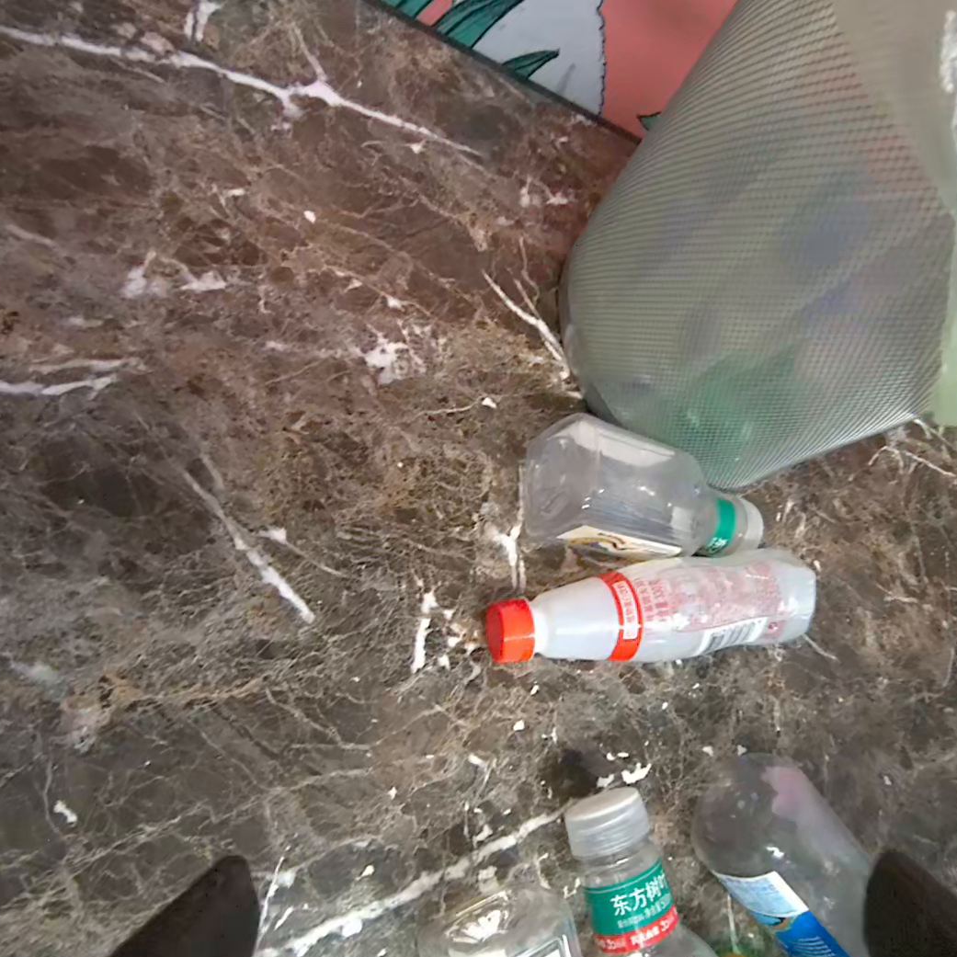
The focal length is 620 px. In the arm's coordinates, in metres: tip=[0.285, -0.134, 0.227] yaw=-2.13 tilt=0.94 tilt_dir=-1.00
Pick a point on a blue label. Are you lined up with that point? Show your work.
Blue label: pixel (803, 936)
Spot straight below the gripper: (296, 822)
Offset right in the picture ~ 0.251 m
Offset up in the picture ~ -0.059 m
Picture right, in the arm's axes = (cos(yaw), sin(yaw)) = (cos(-2.13), sin(-2.13)) = (-0.531, -0.848)
Picture up, in the arm's axes = (-sin(yaw), cos(yaw)) = (0.848, -0.531)
Move = offset right * picture right + offset up * picture up = 0.251 * (-0.531, -0.848) + (-0.059) * (0.848, -0.531) = (-0.183, -0.182) m
Target = tip + move = (0.285, -0.134) + (-0.183, -0.182) = (0.102, -0.316) m
Distance to move = sqrt((-0.183)**2 + (-0.182)**2) = 0.258 m
Lined up (within 0.02 m)? 0.258 >= 0.02, so no
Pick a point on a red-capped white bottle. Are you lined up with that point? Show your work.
Red-capped white bottle: pixel (656, 610)
Spot straight below the gripper: (296, 822)
Offset right in the picture ~ 0.160 m
Offset up in the picture ~ 0.093 m
Picture right, in the arm's axes = (cos(yaw), sin(yaw)) = (cos(-2.13), sin(-2.13)) = (-0.531, -0.848)
Picture up, in the arm's axes = (-sin(yaw), cos(yaw)) = (0.848, -0.531)
Move = offset right * picture right + offset up * picture up = 0.160 * (-0.531, -0.848) + 0.093 * (0.848, -0.531) = (-0.006, -0.185) m
Target = tip + move = (0.285, -0.134) + (-0.006, -0.185) = (0.279, -0.319) m
Distance to move = sqrt((-0.006)**2 + (-0.185)**2) = 0.185 m
Lined up (within 0.02 m)? 0.185 >= 0.02, so no
